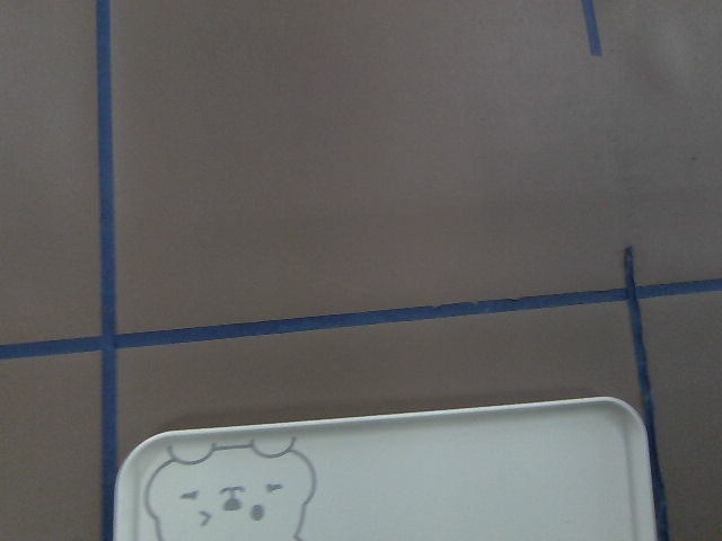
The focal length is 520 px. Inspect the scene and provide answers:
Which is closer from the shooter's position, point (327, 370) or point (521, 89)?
point (327, 370)

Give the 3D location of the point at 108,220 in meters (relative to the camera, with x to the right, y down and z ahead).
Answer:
(-0.182, -0.038, 0.378)

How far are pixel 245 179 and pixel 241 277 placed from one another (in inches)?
2.94

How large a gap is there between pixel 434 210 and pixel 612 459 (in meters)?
0.236

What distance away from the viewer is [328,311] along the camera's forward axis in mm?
391

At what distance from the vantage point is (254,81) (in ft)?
1.339

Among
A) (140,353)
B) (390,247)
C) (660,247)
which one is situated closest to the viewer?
(140,353)

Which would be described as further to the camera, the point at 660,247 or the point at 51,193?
the point at 660,247

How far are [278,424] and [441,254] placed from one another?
17.6 centimetres

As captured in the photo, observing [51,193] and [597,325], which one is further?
[597,325]

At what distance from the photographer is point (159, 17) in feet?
1.328

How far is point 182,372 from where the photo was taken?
1.213ft

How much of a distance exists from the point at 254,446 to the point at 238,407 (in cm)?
2.9

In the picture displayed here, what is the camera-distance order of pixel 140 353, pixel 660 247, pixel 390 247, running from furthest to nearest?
pixel 660 247, pixel 390 247, pixel 140 353

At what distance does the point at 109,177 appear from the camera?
0.382m

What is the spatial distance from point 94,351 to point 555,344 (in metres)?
0.341

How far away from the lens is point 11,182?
0.372 metres

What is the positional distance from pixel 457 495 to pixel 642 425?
154mm

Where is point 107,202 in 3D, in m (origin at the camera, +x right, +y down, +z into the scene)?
(-0.183, -0.052, 0.379)

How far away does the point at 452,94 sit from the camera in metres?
0.430

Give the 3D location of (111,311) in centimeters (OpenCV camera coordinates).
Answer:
(-17.6, 2.7, 36.9)

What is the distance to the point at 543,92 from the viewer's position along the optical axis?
442 millimetres

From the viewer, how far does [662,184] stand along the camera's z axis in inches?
17.57
